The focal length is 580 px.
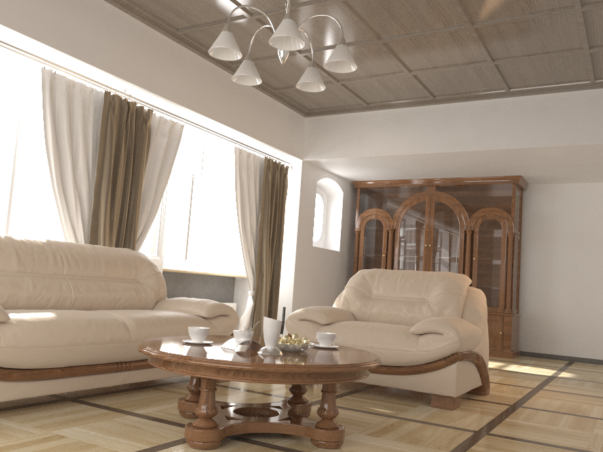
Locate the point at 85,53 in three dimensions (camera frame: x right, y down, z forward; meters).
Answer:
(-1.66, -1.33, 4.49)

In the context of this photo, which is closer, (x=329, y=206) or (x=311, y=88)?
(x=311, y=88)

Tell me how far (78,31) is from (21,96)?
111 centimetres

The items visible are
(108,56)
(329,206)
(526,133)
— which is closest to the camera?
(108,56)

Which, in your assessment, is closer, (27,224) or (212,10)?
(212,10)

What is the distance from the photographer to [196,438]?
2.38 metres

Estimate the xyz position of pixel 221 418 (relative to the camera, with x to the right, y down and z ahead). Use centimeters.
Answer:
(-36, 87, 263)

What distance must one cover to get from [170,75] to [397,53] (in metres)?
2.09

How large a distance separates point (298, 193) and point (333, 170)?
2.61ft

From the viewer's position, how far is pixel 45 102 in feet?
14.4

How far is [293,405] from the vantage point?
118 inches

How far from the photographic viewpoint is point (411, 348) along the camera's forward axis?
3.74m

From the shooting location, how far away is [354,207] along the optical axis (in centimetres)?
873

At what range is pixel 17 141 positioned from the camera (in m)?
4.35

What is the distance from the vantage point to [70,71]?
450cm

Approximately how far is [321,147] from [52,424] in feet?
17.0

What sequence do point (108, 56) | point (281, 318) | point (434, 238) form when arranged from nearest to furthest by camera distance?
point (108, 56) < point (281, 318) < point (434, 238)

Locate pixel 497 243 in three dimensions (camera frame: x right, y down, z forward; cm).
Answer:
(252, 22, 744)

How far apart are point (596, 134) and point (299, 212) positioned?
3.42 m

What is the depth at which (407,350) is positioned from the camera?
3.75m

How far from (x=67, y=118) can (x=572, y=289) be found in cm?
627

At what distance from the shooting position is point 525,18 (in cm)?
449
